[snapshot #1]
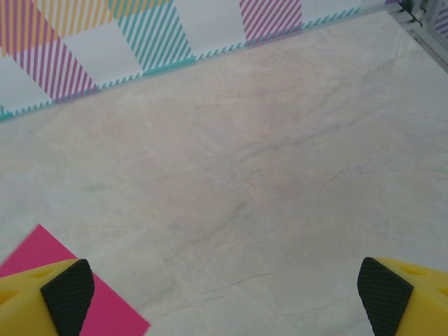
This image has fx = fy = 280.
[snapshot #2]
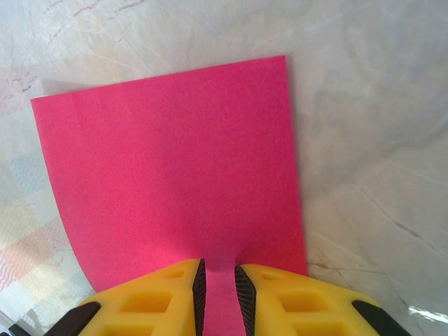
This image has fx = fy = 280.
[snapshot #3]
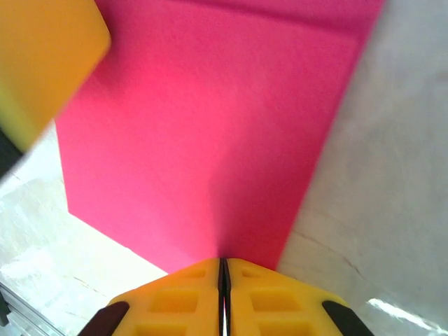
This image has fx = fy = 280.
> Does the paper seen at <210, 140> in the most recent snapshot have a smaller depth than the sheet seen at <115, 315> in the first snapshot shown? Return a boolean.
True
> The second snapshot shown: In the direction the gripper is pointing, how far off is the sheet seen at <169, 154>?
Approximately 0.7 cm.
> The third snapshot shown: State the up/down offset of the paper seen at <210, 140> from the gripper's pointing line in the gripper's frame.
Up: 4.7 cm.
